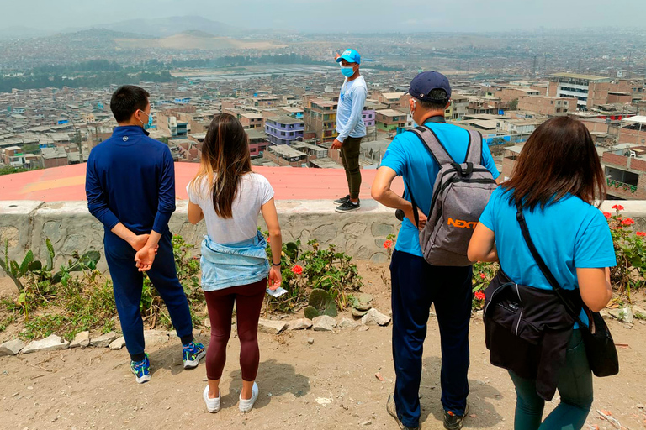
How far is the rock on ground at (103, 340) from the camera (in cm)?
302.0
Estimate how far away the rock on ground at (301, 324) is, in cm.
315.8
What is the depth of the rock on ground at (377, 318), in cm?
323.0
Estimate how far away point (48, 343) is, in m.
2.982
